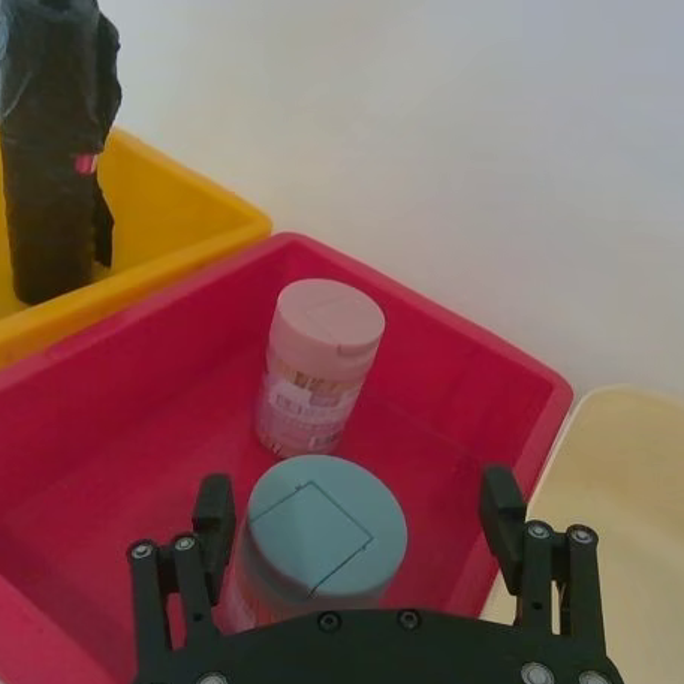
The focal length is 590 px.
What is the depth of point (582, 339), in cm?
38.1
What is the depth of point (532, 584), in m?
0.140
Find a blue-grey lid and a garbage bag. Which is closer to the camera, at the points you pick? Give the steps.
Blue-grey lid: pixel (325, 524), depth: about 17.4 cm
Garbage bag: pixel (59, 90), depth: about 26.2 cm
Compare the depths: 17.4 < 26.2
Closer: blue-grey lid
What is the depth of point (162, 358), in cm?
27.7
